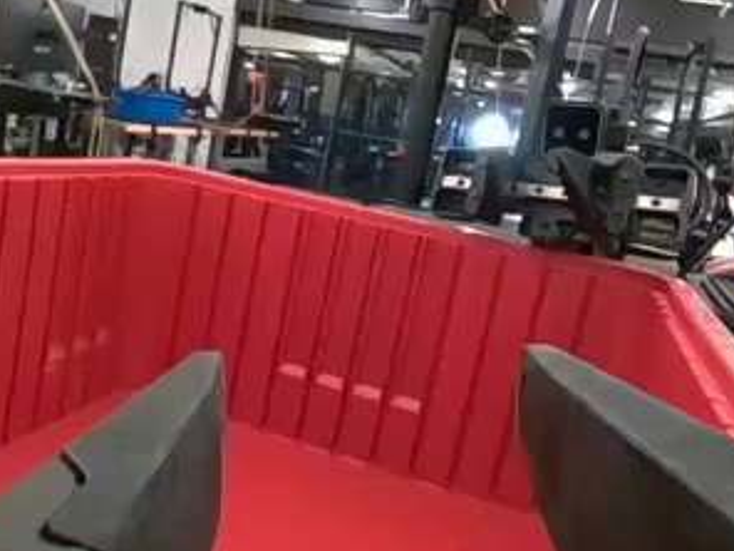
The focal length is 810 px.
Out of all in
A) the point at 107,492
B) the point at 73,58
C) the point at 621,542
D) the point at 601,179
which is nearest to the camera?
the point at 107,492

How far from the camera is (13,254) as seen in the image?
1.724ft

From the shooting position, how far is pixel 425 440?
0.640m

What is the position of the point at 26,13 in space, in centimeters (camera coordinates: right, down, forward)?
(-201.0, -153.9, 449.1)

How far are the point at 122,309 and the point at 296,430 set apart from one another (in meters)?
0.182

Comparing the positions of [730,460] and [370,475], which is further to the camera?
[370,475]

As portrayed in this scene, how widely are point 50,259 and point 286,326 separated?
193 mm

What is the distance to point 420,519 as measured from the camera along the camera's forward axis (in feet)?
1.892

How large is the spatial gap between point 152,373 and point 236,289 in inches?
4.28

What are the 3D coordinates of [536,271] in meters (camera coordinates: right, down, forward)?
(0.124, -0.003, 0.608)

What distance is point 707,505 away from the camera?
70mm

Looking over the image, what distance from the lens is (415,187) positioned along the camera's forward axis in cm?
136.7

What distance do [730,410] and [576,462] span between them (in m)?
0.254

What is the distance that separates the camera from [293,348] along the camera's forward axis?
65.7cm

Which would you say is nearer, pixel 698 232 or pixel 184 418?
pixel 184 418

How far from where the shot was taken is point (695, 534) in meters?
0.071

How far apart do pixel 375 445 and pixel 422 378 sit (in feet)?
0.220

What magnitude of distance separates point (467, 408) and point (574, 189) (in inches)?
7.58

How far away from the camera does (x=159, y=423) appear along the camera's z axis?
0.079 m

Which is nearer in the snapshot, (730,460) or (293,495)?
(730,460)

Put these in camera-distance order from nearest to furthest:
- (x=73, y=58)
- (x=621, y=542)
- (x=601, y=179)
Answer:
(x=621, y=542) < (x=601, y=179) < (x=73, y=58)

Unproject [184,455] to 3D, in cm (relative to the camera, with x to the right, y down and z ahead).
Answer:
(-1.8, 1.8, 8.0)

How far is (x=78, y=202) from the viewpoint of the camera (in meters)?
0.593
